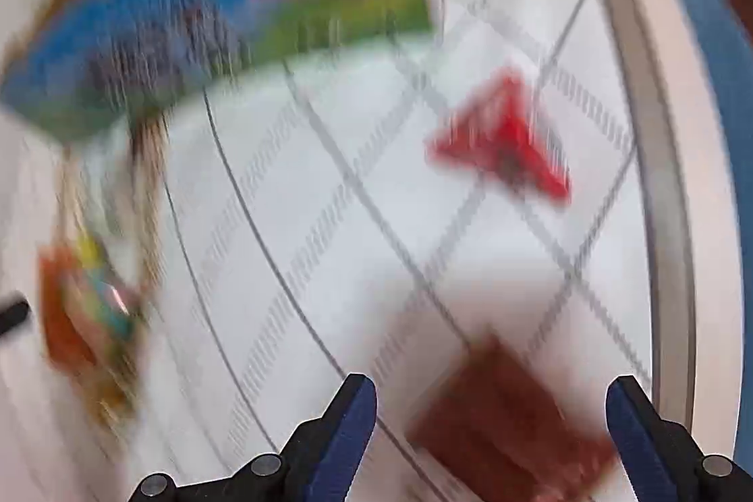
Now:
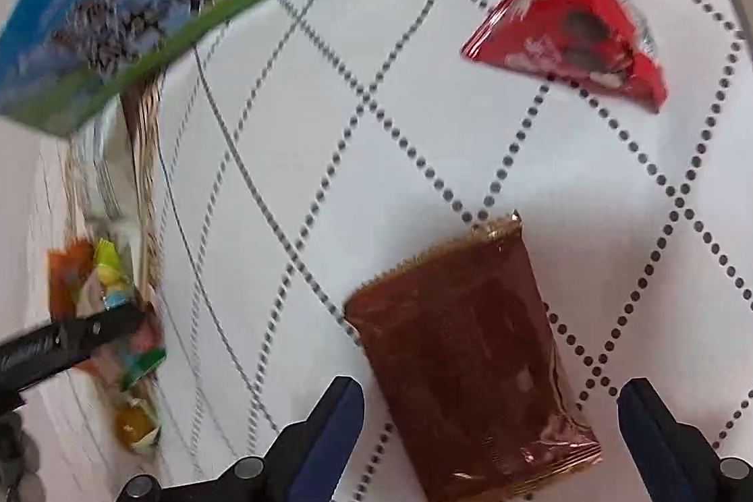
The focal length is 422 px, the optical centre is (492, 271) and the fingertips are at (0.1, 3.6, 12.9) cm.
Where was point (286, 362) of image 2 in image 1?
[276, 377]
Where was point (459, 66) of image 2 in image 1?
[421, 154]
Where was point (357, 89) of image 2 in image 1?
[345, 164]
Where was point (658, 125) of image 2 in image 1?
[562, 217]
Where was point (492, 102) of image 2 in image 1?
[443, 183]
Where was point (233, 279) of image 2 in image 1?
[235, 306]
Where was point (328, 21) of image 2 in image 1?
[325, 102]
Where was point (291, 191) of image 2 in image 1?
[285, 239]
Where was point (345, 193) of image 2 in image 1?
[330, 246]
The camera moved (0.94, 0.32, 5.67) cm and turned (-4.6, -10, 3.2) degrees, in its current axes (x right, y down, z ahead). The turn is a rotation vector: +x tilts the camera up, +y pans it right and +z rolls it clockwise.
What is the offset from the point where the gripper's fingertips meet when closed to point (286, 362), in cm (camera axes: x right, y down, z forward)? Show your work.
Same point in image 1: (276, 377)
Lens distortion: too large to triangulate
Estimated depth ≈ 14.5 cm
Right of the camera ≈ -7.9 cm
Down from the camera ≈ 3.5 cm
Offset = (right, down, depth) - fingertips = (-7.9, 3.5, 14.5) - (0.1, 3.6, 12.9) = (-8.0, -0.1, 1.6) cm
Between the fingers? no
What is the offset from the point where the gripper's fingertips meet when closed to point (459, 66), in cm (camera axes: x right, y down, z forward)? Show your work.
Same point in image 1: (421, 154)
Lens distortion: too large to triangulate
Estimated depth ≈ 13.0 cm
Right of the camera ≈ -1.1 cm
Down from the camera ≈ -6.9 cm
Offset = (right, down, depth) - fingertips = (-1.1, -6.9, 13.0) - (0.1, 3.6, 12.9) = (-1.2, -10.5, 0.1) cm
Between the fingers? no
